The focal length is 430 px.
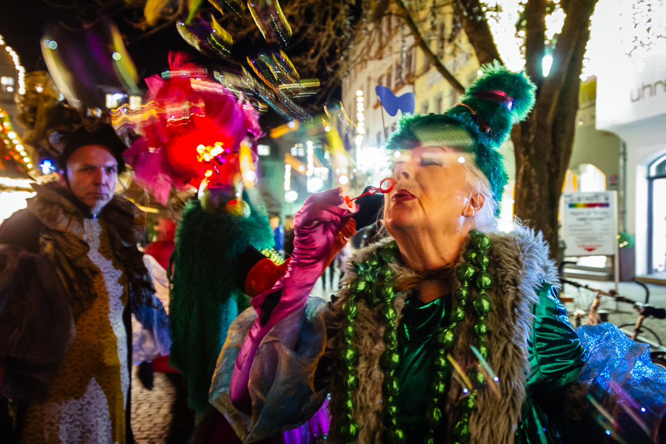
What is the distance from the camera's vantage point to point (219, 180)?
97.7 inches

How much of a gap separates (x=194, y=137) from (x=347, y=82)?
21.5ft

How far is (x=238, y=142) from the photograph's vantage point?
2.61 m

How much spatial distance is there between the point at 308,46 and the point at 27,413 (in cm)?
582

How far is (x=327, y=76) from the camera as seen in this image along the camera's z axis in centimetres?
694

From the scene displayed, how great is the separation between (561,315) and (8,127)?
4.53 meters

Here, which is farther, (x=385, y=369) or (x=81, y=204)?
(x=81, y=204)

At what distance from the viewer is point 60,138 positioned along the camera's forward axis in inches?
93.9

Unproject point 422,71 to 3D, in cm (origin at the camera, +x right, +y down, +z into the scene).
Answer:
(134, -225, 644)

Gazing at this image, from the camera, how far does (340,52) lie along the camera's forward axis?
20.9 feet

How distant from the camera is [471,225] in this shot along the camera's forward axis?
1.41m

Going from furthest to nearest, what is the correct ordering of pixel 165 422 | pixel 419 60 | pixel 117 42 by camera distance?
pixel 419 60 > pixel 117 42 > pixel 165 422

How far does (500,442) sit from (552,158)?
3101mm

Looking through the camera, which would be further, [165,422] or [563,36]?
[165,422]

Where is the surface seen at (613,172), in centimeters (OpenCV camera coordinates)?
(698, -124, 1072)

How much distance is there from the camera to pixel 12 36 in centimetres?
691

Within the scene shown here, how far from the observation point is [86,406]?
2125mm

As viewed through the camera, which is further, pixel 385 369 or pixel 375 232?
pixel 375 232

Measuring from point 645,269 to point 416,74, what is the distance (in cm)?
623

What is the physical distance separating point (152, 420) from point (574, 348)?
13.5 feet

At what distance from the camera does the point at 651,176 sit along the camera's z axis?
8945mm

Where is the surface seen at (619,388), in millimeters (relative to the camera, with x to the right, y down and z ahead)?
(818, 476, 1229)

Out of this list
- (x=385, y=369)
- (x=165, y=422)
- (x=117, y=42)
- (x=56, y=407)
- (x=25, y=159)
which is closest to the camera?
(x=385, y=369)
